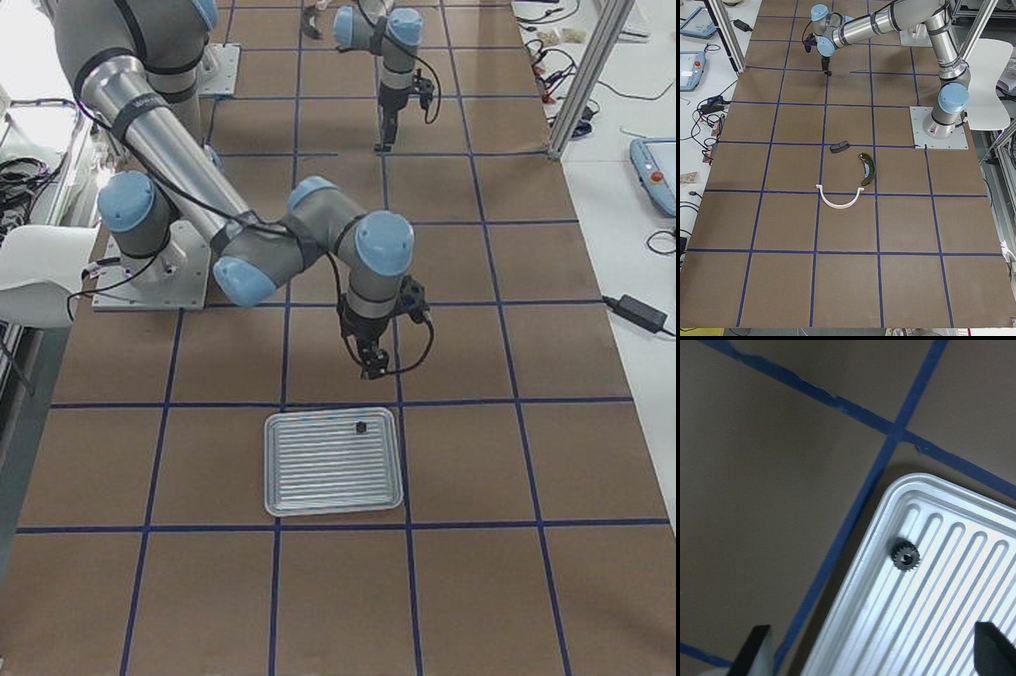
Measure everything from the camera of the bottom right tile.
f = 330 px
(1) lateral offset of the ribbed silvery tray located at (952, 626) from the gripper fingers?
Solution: Right: 7.9 cm.
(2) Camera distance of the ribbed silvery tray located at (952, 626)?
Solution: 28.6 cm.
